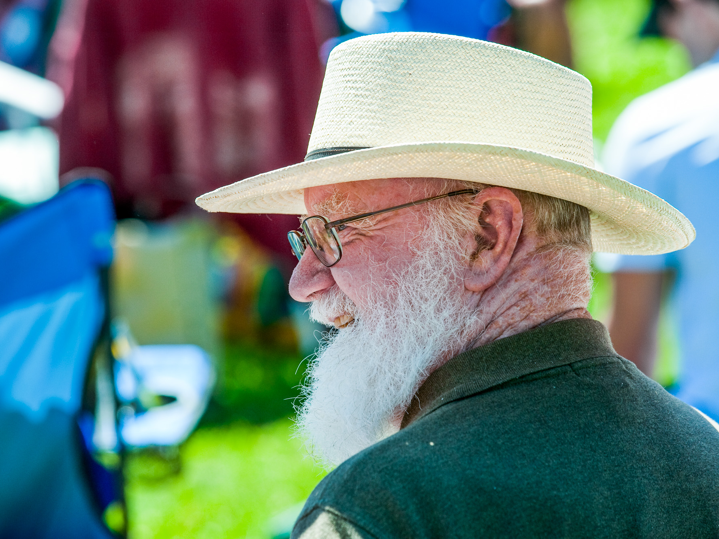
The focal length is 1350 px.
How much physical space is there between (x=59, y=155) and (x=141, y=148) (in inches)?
21.0

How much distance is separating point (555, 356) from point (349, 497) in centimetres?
58

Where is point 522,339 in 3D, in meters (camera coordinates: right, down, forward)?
(0.29, 0.12, 2.41)

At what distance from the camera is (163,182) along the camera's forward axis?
9.09 metres

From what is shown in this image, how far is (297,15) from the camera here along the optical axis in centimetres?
861

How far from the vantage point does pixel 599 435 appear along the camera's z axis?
2173mm

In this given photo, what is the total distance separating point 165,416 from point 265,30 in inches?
100

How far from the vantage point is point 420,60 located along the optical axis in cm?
271

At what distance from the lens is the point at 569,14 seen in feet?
31.0

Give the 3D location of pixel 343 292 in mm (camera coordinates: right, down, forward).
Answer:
(-36, 52, 2992)

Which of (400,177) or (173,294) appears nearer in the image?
(400,177)

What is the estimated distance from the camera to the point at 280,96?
893 centimetres

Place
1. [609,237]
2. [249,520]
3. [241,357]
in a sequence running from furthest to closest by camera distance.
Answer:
1. [241,357]
2. [249,520]
3. [609,237]

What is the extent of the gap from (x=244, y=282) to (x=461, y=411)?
12225 mm

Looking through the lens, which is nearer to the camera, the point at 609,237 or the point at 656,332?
the point at 609,237

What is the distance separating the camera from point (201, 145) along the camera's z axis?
8.67 metres

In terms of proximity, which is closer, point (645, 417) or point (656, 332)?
point (645, 417)

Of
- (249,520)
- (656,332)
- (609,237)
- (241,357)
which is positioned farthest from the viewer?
(241,357)

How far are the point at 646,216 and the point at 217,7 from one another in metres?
5.97

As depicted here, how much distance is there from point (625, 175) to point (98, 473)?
2.53m

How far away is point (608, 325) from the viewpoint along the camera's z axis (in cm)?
527

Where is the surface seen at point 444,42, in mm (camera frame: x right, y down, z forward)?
(170, -451, 2693)

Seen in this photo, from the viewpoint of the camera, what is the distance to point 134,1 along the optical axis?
27.5 ft
